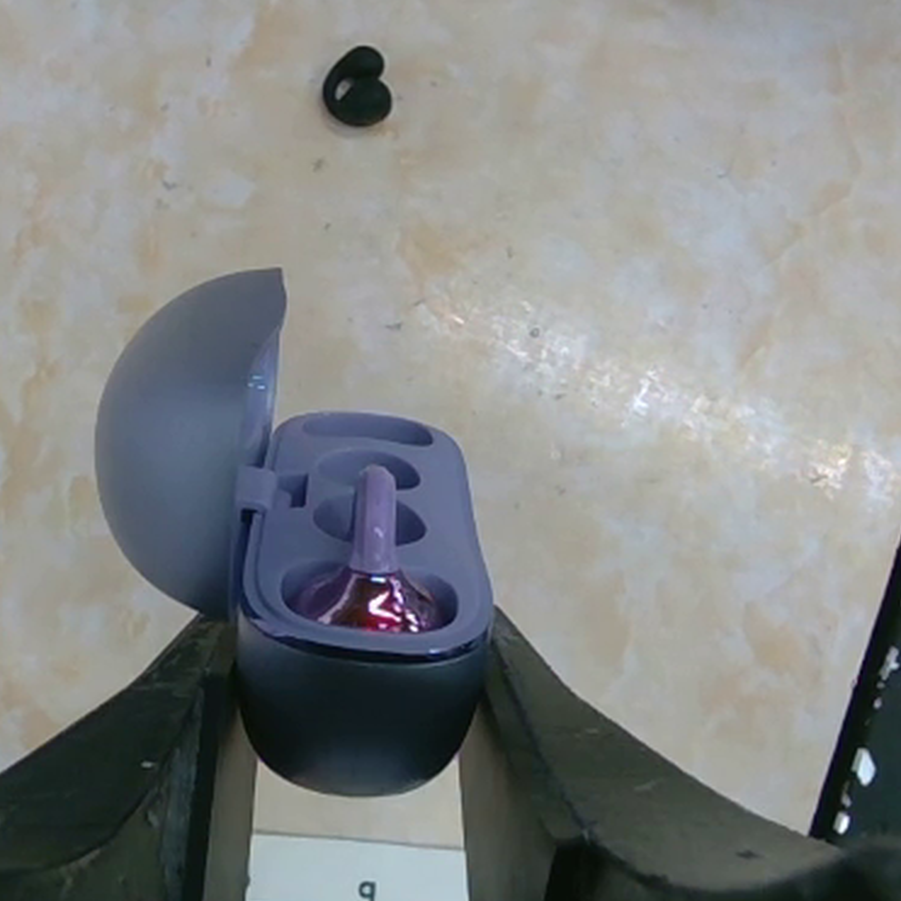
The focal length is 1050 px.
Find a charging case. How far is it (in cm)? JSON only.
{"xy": [227, 484], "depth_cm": 10.4}
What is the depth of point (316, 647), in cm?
10.3
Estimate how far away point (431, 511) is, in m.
0.126
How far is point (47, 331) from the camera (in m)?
0.340
